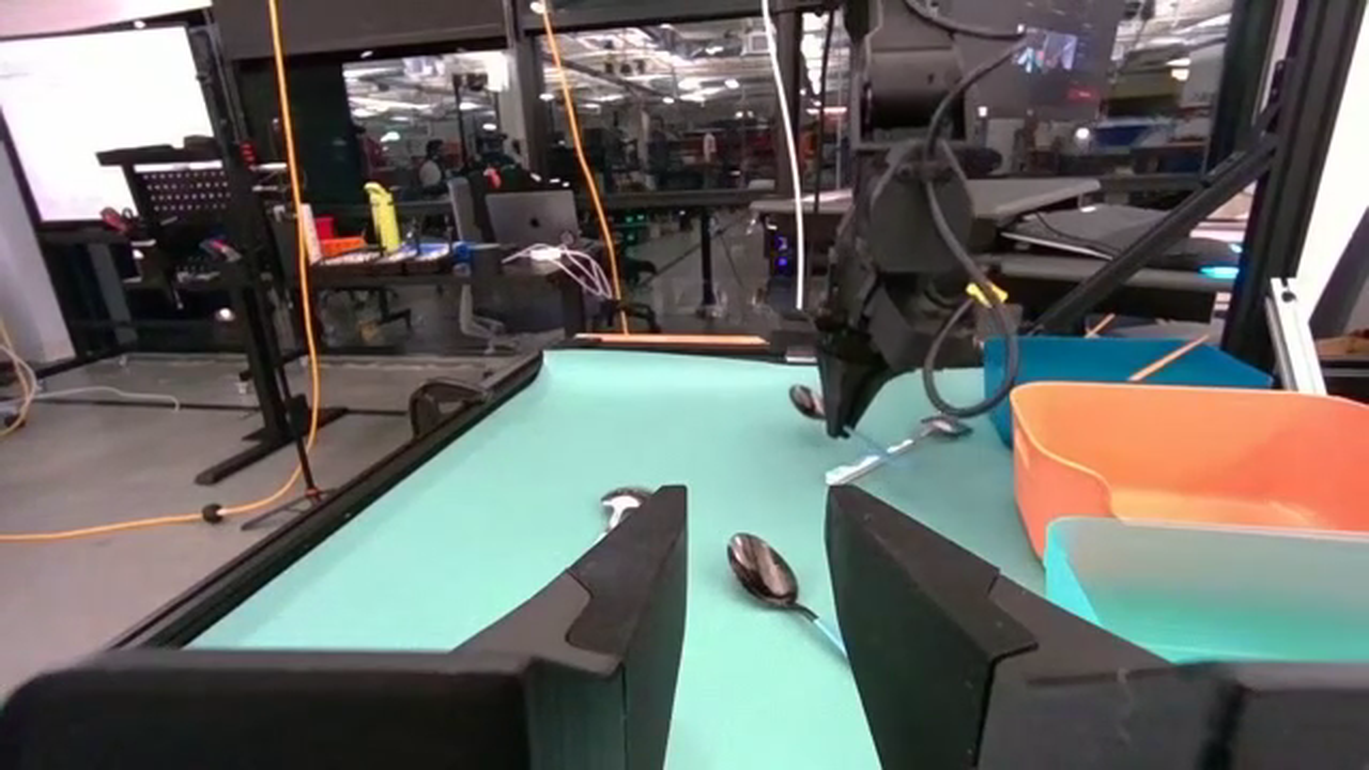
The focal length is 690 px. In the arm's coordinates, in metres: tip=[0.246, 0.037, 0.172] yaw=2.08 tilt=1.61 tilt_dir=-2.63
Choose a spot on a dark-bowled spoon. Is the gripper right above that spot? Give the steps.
Dark-bowled spoon: pixel (760, 567)
Going straight down, the gripper lands: below the picture
Error right in the picture ~ 0.025 m
Error up in the picture ~ 0.250 m
Picture right, in the arm's axes = (cos(yaw), sin(yaw)) = (cos(2.08), sin(2.08)) = (-0.487, 0.873)
Picture up, in the arm's axes = (-sin(yaw), cos(yaw)) = (-0.873, -0.487)
Move = error right * picture right + error up * picture up = 0.025 * (-0.487, 0.873) + 0.250 * (-0.873, -0.487) = (-0.230, -0.100) m
New position = tip + move = (0.246, 0.037) + (-0.230, -0.100) = (0.016, -0.063) m
Length of the move = sqrt((-0.230)**2 + (-0.100)**2) = 0.251 m
Lined up (within 0.02 m)? 0.251 >= 0.02, so no
